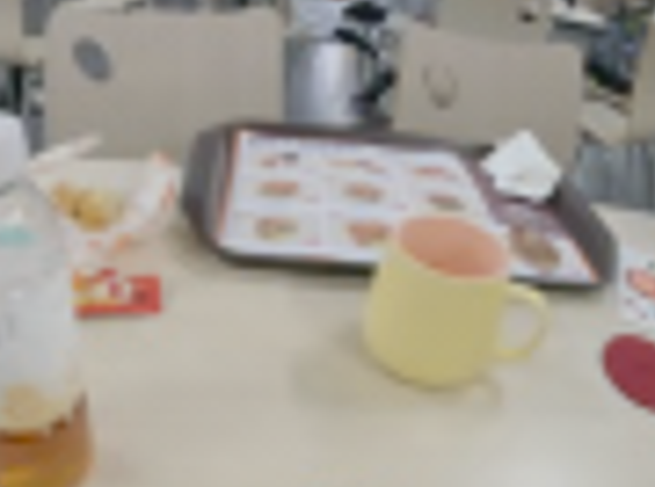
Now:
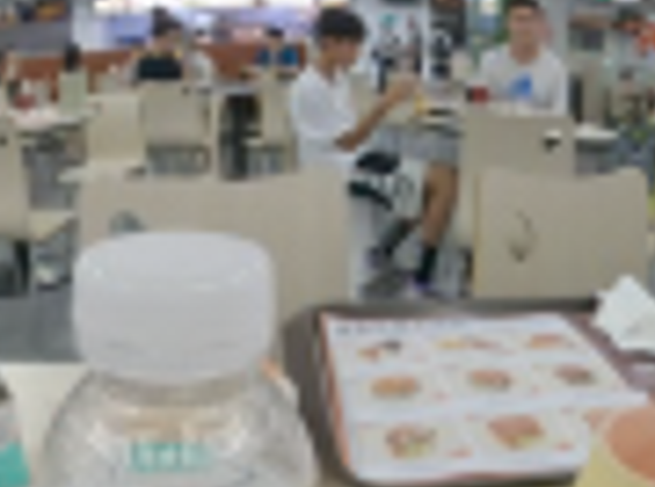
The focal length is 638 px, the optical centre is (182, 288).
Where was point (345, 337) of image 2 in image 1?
[253, 147]
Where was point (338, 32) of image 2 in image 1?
out of view
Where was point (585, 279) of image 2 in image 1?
[507, 135]
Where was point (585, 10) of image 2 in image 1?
out of view
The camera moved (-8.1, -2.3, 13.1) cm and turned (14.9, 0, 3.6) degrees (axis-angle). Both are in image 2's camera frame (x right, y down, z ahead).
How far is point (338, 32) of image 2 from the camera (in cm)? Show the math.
Same point in image 1: out of view, so can't triangulate
Estimated depth ≈ 234.8 cm
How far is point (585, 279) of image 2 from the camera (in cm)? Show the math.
Same point in image 1: (507, 135)
Lens distortion: too large to triangulate
Estimated depth ≈ 77.2 cm
